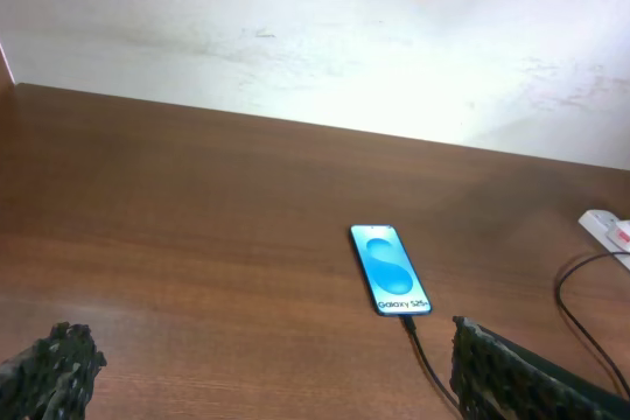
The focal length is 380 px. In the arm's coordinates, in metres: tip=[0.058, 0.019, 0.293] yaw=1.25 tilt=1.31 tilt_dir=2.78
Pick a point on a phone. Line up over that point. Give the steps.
Phone: at (399, 296)
Going straight down, the gripper lands: below the image
Error right in the image ≈ 0.208 m
Error up in the image ≈ 0.252 m
Image right, in the arm's axes = (cos(yaw), sin(yaw)) = (cos(1.25), sin(1.25)) = (0.315, 0.949)
Image up, in the arm's axes = (-sin(yaw), cos(yaw)) = (-0.949, 0.315)
Move = error right * image right + error up * image up = 0.208 * (0.315, 0.949) + 0.252 * (-0.949, 0.315) = (-0.174, 0.277) m
Goal = tip + move = (0.058, 0.019) + (-0.174, 0.277) = (-0.116, 0.296) m
Distance to move = sqrt((-0.174)^2 + 0.277^2) = 0.327 m
Lined up already (within 0.02 m)? 0.327 >= 0.02, so no
